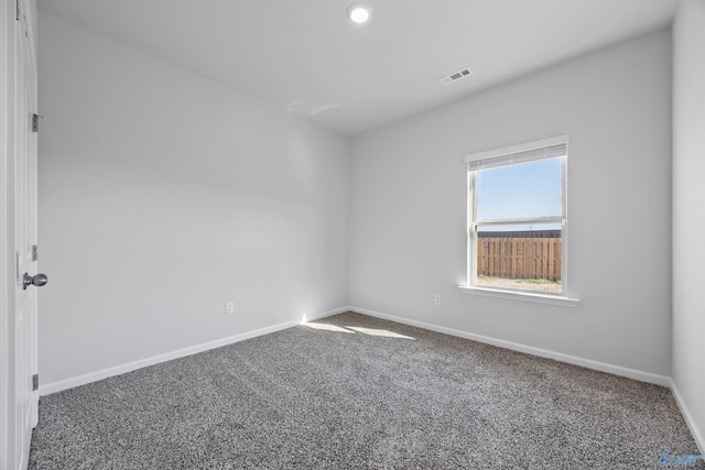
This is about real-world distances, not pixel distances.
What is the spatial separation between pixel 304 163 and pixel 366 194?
0.98 meters

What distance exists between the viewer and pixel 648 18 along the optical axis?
2.17 m

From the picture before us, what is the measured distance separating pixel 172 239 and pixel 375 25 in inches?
97.0

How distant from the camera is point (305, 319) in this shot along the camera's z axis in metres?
3.92

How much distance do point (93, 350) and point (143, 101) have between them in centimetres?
206

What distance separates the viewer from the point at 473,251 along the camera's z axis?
3387 millimetres

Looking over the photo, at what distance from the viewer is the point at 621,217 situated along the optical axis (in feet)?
8.03

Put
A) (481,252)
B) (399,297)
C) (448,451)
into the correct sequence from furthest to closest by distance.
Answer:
(399,297), (481,252), (448,451)

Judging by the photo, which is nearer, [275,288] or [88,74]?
[88,74]

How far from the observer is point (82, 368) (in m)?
2.26

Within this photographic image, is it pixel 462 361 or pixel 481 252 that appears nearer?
pixel 462 361

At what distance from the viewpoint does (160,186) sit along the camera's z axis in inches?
106

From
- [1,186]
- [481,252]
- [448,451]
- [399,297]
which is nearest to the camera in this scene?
[1,186]

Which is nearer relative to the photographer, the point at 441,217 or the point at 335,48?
the point at 335,48

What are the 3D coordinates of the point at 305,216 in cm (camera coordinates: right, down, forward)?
(-61, -24, 396)

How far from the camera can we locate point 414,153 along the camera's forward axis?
3.82m

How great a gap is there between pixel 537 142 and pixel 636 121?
679mm

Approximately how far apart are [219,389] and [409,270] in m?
2.47

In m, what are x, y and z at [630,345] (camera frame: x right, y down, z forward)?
(2.21, 0.87, 2.40)

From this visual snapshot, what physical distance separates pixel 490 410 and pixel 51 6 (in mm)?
4030

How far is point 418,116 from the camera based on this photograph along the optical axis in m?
3.79

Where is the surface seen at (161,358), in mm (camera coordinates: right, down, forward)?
(-1672, 1079, 2652)

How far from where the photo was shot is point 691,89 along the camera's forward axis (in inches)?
70.8
